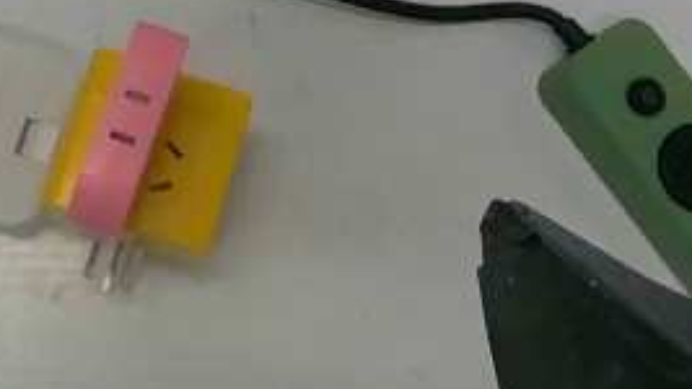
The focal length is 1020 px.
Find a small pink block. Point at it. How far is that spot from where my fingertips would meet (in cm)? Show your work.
Where the fingertips would meet: pixel (186, 218), depth ≈ 14.9 cm
Small pink block: pixel (154, 63), depth ≈ 29.6 cm
Ahead = object depth − fingertip depth = 29.6 − 14.9 = 14.7 cm
Right of the fingertips ≈ -1.5 cm
Down from the fingertips ≈ -2.7 cm
Total distance = √(ahead² + right² + down²) = √(14.7² + (-1.5)² + (-2.7)²) = 15.0 cm
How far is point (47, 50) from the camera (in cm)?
41.1
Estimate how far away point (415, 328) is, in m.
0.403
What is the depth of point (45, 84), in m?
0.376
